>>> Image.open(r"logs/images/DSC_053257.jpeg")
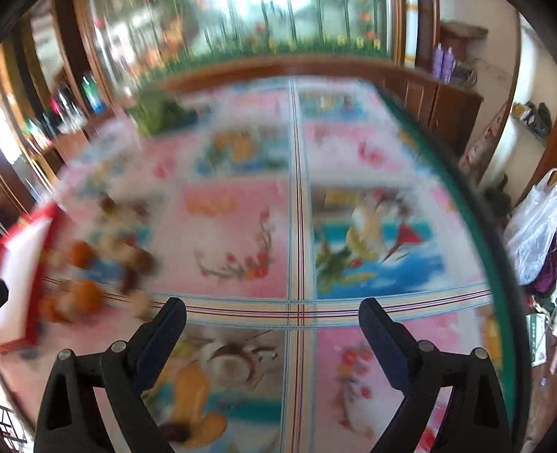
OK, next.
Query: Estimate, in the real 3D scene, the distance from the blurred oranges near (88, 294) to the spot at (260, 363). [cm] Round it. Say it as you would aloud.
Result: sixteen centimetres
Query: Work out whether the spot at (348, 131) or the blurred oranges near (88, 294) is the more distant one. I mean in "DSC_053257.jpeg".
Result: the spot at (348, 131)
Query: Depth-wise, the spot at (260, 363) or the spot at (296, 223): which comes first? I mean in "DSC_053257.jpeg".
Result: the spot at (260, 363)
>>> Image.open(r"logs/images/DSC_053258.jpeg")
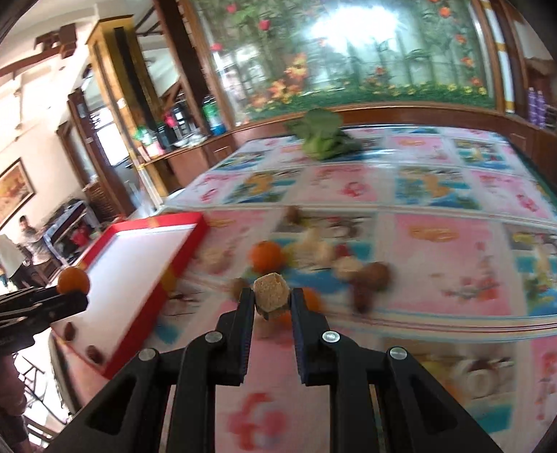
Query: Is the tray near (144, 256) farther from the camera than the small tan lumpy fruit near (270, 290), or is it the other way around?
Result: the tray
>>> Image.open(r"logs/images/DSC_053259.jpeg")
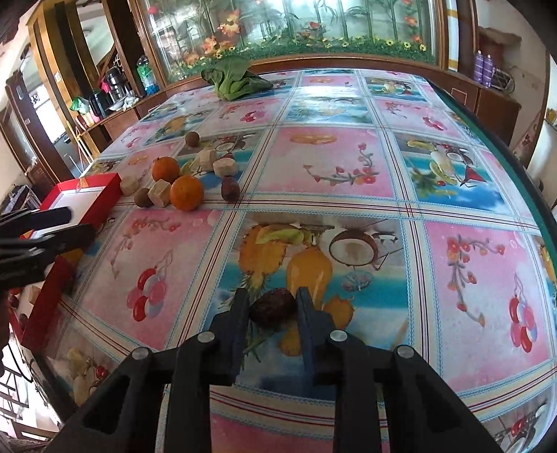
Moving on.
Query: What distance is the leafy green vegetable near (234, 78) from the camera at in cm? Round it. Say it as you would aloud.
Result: thirty-seven centimetres
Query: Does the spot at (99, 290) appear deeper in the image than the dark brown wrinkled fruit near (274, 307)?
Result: yes
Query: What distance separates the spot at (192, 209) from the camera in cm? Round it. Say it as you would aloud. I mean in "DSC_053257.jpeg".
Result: twenty-two centimetres
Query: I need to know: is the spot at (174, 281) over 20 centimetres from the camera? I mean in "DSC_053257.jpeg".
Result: no
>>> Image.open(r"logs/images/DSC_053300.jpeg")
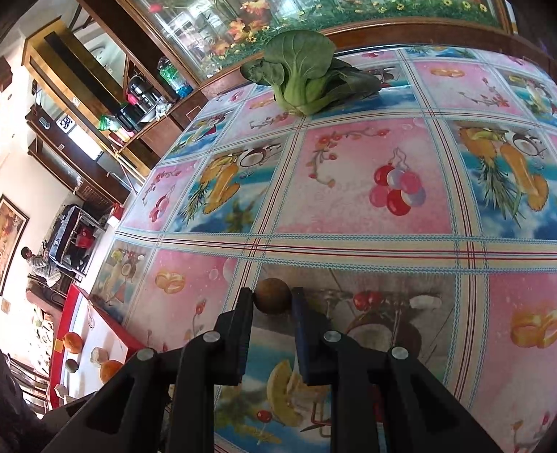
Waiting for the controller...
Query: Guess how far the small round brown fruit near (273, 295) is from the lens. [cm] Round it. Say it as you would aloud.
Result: eleven centimetres
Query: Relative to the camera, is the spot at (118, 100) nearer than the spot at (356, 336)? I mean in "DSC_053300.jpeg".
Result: no
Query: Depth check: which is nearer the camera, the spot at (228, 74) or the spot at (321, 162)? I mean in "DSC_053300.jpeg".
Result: the spot at (321, 162)
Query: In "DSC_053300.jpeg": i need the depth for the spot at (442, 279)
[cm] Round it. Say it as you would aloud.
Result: nine centimetres
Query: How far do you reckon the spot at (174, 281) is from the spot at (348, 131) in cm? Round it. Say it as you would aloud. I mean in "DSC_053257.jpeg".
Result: twenty-nine centimetres
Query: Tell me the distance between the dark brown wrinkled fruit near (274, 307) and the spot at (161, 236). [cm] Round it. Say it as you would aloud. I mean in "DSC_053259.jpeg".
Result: thirteen centimetres
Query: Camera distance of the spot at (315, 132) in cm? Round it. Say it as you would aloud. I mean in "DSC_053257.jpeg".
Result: thirty centimetres
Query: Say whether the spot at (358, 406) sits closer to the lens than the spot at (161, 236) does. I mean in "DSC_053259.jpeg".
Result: yes
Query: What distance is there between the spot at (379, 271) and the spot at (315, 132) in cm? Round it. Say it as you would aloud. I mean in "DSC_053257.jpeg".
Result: twenty-two centimetres
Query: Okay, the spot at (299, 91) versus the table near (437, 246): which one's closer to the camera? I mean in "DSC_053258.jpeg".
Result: the table near (437, 246)
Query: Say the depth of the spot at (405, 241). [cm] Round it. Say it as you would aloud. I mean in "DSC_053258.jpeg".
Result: nineteen centimetres
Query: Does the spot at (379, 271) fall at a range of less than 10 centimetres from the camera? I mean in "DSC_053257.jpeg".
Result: no
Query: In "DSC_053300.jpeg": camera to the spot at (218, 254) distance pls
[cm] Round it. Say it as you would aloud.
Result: seventeen centimetres
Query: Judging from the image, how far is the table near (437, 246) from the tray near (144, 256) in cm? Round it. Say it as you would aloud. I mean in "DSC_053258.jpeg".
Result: thirty-eight centimetres
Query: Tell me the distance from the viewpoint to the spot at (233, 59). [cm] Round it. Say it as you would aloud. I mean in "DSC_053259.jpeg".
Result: thirty-six centimetres
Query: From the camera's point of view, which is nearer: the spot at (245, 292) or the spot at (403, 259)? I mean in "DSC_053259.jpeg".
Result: the spot at (245, 292)
